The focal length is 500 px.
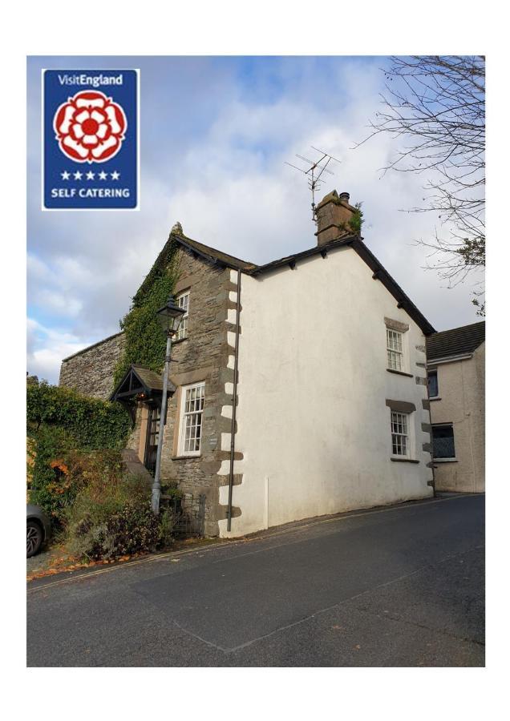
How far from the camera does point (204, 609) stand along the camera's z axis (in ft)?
18.1

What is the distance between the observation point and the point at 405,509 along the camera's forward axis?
1255 centimetres

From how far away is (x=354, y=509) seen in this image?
500 inches

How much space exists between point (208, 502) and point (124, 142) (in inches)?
303

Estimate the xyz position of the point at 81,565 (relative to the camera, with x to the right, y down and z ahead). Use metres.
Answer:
(-2.80, 3.30, 8.13)

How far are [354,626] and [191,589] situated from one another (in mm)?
2421

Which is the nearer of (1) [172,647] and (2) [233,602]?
(1) [172,647]

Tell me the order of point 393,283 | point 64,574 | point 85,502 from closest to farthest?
point 64,574
point 85,502
point 393,283

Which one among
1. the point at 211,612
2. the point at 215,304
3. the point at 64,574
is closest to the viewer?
the point at 211,612

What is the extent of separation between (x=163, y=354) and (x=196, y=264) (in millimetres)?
2503

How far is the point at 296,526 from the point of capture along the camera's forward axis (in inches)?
424

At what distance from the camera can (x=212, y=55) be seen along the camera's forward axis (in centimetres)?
381

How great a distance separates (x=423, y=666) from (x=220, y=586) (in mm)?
3210

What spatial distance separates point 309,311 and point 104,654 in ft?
31.6

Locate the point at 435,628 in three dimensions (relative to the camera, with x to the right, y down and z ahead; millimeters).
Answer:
(1648, 2444, 4598)

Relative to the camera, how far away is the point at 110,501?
9141 mm

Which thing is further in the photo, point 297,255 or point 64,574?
point 297,255

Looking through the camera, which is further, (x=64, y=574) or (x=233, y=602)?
(x=64, y=574)

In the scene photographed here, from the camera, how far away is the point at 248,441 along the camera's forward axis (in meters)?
10.8

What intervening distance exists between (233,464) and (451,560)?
4.59m

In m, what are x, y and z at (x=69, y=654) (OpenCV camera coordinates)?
(-1.60, 2.53, 4.34)

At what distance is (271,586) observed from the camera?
20.6 ft

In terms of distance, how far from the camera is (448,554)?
25.1 feet
